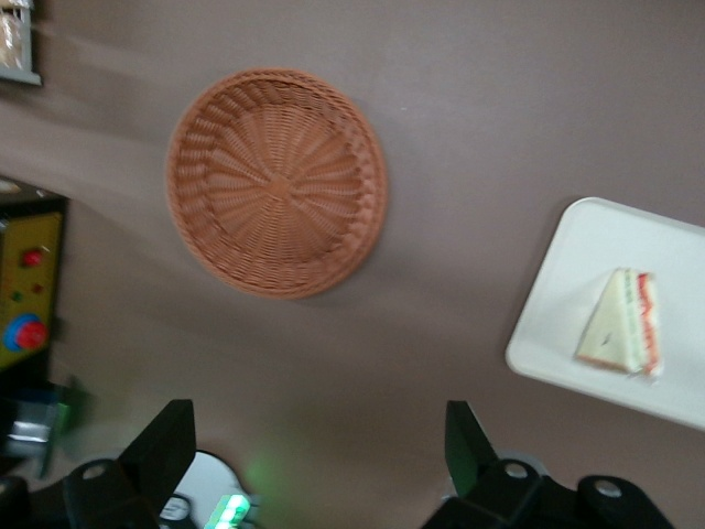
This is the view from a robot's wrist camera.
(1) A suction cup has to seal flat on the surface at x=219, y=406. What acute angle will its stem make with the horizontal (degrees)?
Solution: 90
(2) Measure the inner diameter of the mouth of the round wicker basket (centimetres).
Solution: 27.6
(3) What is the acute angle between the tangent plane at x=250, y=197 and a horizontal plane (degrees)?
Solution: 2
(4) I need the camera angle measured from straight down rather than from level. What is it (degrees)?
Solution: 15
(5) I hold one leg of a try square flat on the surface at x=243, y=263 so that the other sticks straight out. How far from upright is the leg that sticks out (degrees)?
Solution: 47
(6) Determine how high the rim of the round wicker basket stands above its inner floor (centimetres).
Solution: 4.4
